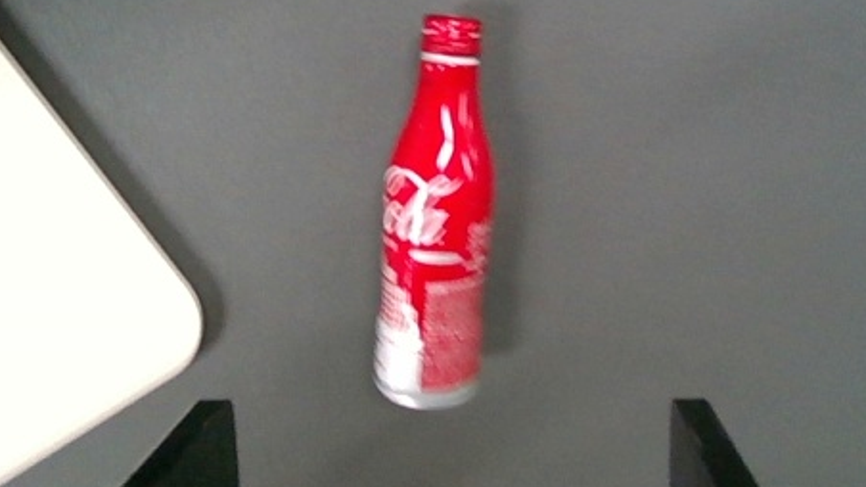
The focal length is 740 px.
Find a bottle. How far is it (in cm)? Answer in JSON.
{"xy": [437, 244], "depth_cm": 32.9}
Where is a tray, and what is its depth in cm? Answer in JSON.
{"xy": [43, 332], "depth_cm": 38.6}
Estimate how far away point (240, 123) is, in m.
0.37
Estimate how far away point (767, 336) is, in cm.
40.1
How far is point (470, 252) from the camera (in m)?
0.34
